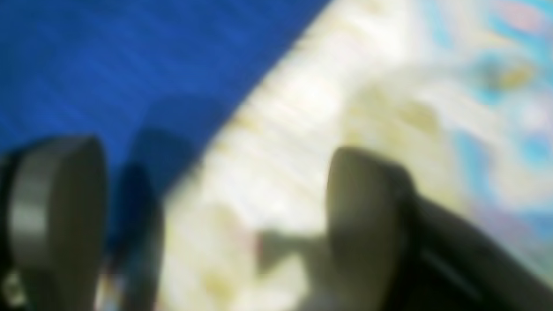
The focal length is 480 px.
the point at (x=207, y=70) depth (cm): 14.8
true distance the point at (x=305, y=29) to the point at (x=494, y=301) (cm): 10.4
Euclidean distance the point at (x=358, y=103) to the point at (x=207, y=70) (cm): 4.6
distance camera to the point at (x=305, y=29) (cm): 15.2
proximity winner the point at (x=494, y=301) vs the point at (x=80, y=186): point at (x=494, y=301)
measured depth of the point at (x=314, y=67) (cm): 15.1
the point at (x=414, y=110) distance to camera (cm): 15.2
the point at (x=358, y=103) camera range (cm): 15.1
